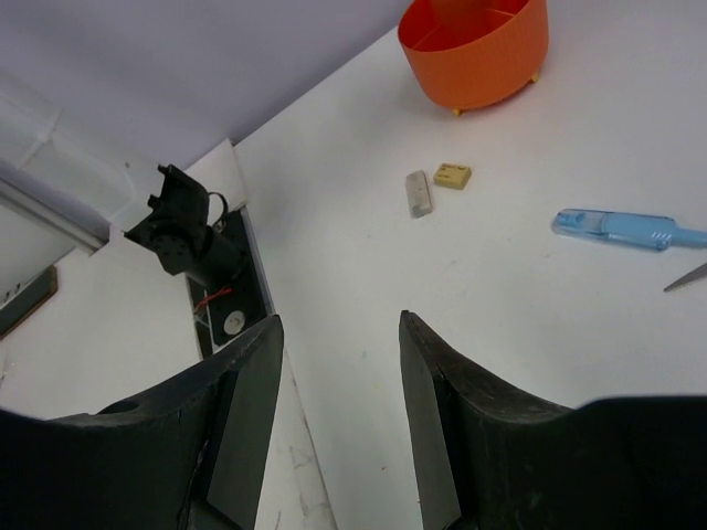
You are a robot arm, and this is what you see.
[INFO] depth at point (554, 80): 458 mm
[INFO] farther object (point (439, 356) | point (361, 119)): Point (361, 119)
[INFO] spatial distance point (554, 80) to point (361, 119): 237 mm
